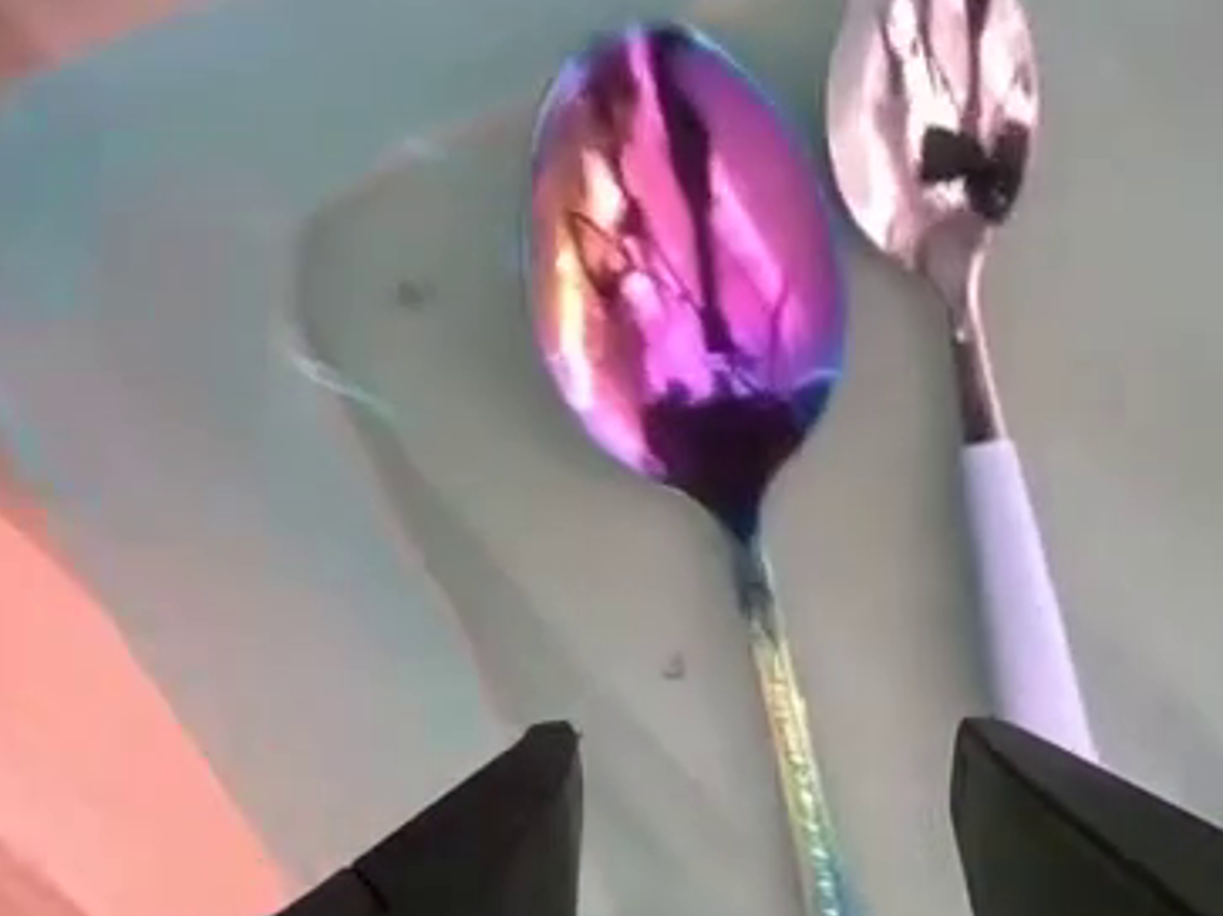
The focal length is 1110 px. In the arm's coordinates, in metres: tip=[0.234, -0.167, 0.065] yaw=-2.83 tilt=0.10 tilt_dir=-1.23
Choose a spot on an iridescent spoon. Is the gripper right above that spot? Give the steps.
Iridescent spoon: at (729, 436)
Spot straight below the gripper: (758, 599)
Error right in the picture ≈ -0.006 m
Error up in the picture ≈ 0.028 m
Picture right, in the arm's axes = (cos(yaw), sin(yaw)) = (cos(-2.83), sin(-2.83)) = (-0.952, -0.307)
Picture up, in the arm's axes = (-sin(yaw), cos(yaw)) = (0.307, -0.952)
Move = error right × picture right + error up × picture up = -0.006 × (-0.952, -0.307) + 0.028 × (0.307, -0.952) = (0.014, -0.025) m
Goal = tip + move = (0.234, -0.167) + (0.014, -0.025) = (0.248, -0.192) m
Length of the move = √(0.014² + (-0.025)²) = 0.029 m
Lined up (within 0.02 m)? 0.029 ≥ 0.02, so no
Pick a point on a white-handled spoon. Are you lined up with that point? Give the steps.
White-handled spoon: at (971, 318)
Spot straight below the gripper: (758, 599)
Error right in the picture ≈ 0.030 m
Error up in the picture ≈ 0.045 m
Picture right, in the arm's axes = (cos(yaw), sin(yaw)) = (cos(-2.83), sin(-2.83)) = (-0.952, -0.307)
Picture up, in the arm's axes = (-sin(yaw), cos(yaw)) = (0.307, -0.952)
Move = error right × picture right + error up × picture up = 0.030 × (-0.952, -0.307) + 0.045 × (0.307, -0.952) = (-0.015, -0.052) m
Goal = tip + move = (0.234, -0.167) + (-0.015, -0.052) = (0.219, -0.219) m
Length of the move = √((-0.015)² + (-0.052)²) = 0.054 m
Lined up (within 0.02 m)? 0.054 ≥ 0.02, so no
